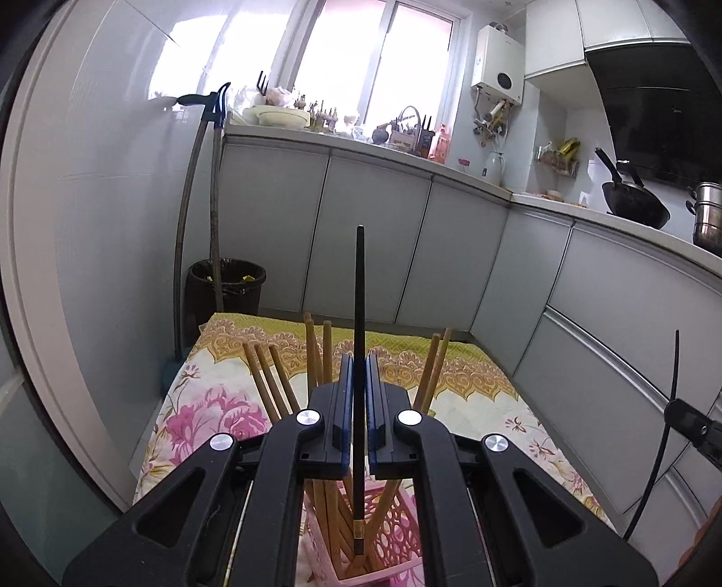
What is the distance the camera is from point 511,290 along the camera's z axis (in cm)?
102.7

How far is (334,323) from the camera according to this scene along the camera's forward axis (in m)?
1.12

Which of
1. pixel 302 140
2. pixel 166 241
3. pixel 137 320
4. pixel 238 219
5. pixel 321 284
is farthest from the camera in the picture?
pixel 321 284

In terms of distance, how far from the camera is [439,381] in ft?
1.57

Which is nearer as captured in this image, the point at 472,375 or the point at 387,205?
the point at 472,375

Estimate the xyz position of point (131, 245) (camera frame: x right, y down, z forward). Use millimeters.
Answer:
(-468, -102, 415)

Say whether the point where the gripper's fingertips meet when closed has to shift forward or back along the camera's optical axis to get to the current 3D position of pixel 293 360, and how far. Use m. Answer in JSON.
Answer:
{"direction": "forward", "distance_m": 0.298}

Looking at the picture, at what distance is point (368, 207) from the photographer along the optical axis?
98.6cm

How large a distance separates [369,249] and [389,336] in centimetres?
54.5

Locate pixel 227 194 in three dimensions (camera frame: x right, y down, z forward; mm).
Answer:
(-485, -364, 878)

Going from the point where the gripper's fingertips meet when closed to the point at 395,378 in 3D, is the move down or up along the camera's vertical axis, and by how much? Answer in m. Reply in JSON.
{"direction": "down", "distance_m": 0.107}

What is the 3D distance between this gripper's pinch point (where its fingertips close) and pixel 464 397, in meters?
0.39

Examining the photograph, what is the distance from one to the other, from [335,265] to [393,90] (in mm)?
1243

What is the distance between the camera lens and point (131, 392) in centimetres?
43.6

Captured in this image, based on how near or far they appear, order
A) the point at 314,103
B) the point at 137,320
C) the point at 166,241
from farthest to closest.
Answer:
the point at 314,103 → the point at 166,241 → the point at 137,320

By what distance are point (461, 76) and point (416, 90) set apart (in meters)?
0.32

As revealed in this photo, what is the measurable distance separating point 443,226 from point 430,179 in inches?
7.76

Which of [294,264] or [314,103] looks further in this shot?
[314,103]

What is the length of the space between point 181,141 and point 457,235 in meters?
1.03

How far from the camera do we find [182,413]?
0.27 metres

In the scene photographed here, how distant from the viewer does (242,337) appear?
44.7 cm

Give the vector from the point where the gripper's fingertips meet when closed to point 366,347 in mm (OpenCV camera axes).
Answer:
(10, 62, 388)

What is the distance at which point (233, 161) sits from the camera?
2.743 feet

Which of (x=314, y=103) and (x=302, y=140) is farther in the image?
(x=314, y=103)

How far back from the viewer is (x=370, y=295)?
1.12 meters

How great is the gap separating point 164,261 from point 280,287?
1.672 feet

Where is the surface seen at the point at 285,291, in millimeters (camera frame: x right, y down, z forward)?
(-295, -15, 1058)
